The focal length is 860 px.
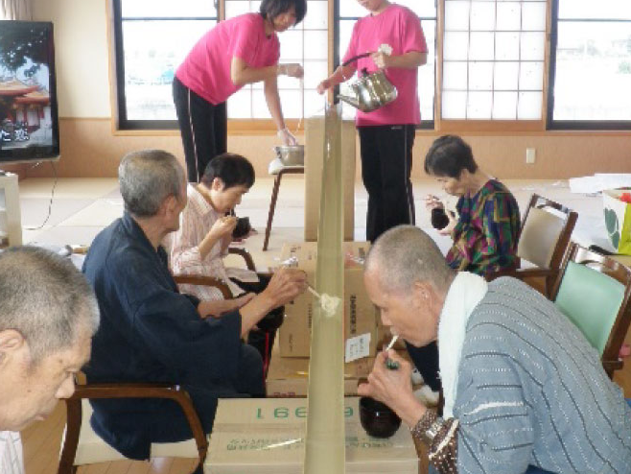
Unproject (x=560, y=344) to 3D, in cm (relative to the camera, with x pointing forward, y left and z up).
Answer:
(142, -41, -18)

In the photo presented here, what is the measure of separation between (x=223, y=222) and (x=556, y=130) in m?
5.36

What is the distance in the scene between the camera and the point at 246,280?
2951mm

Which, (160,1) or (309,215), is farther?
(160,1)

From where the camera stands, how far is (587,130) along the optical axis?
7.41 metres

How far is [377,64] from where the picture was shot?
3927mm

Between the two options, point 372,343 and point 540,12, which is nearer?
point 372,343

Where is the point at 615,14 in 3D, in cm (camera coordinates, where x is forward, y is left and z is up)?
(743, -258, 191)

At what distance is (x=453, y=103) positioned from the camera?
7.47 metres

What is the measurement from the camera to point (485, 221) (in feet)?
9.21

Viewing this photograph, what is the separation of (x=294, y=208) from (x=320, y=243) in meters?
3.42

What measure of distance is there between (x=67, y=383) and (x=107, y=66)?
6507 mm

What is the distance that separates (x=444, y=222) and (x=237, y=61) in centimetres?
131

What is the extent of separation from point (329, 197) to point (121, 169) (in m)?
0.95

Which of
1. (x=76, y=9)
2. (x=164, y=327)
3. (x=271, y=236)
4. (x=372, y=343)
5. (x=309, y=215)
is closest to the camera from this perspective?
(x=164, y=327)

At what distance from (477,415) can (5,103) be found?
11.3 ft

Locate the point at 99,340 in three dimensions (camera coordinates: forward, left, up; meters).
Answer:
(1.93, 0.48, -0.23)

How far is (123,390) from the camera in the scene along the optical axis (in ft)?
5.88

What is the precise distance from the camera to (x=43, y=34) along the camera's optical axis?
14.0 feet

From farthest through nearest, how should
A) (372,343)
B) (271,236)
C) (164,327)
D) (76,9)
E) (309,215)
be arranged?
(76,9) → (271,236) → (309,215) → (372,343) → (164,327)

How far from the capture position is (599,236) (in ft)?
11.6

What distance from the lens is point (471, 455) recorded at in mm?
1367

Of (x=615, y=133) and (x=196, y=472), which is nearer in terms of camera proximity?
(x=196, y=472)
